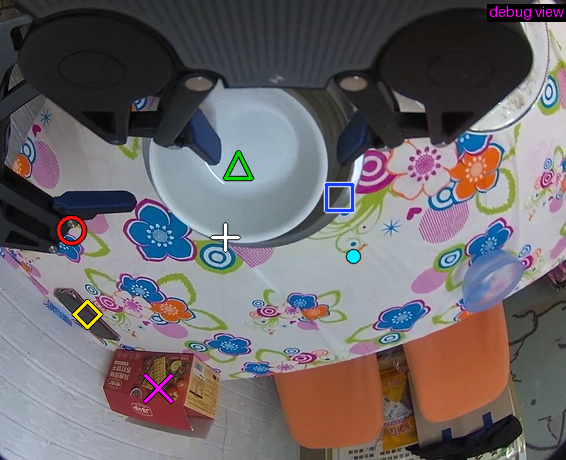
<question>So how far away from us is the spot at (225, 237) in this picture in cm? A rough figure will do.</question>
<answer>19 centimeters.</answer>
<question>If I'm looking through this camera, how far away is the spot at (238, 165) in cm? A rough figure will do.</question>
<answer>19 centimeters.</answer>
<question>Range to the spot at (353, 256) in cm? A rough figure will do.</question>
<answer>27 centimeters.</answer>
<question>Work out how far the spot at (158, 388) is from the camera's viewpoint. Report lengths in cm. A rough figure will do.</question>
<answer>39 centimeters.</answer>
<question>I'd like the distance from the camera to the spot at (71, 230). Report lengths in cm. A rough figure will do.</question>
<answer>26 centimeters.</answer>
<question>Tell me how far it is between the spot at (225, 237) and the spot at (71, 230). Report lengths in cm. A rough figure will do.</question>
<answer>24 centimeters.</answer>
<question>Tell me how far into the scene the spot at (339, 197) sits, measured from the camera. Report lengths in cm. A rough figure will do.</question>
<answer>17 centimeters.</answer>
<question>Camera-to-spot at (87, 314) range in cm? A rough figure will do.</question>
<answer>38 centimeters.</answer>
